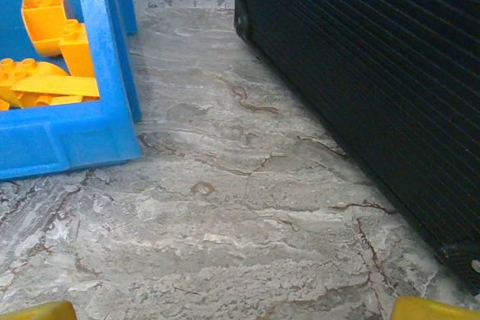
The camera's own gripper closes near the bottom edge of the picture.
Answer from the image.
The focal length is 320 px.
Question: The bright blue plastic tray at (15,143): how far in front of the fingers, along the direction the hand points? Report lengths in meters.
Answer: 0.089 meters.

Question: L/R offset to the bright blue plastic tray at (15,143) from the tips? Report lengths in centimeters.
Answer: Left 11.2 centimeters.

